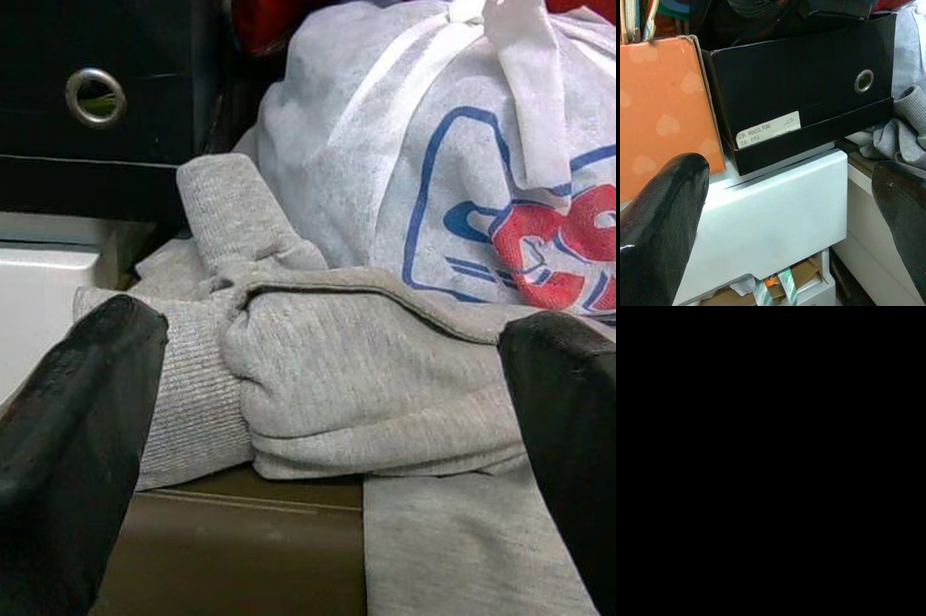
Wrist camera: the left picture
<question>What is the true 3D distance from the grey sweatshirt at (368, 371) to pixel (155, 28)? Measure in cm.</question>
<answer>17.3 centimetres</answer>
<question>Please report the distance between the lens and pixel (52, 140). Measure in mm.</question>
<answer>240 millimetres, roughly.</answer>
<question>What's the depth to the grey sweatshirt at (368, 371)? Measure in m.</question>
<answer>Estimated at 0.172 metres.</answer>
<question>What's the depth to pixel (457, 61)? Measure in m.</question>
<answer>That's 0.270 metres.</answer>
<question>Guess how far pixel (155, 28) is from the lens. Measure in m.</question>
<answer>Estimated at 0.219 metres.</answer>
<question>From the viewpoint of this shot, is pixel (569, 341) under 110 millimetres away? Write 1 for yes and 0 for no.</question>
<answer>1</answer>
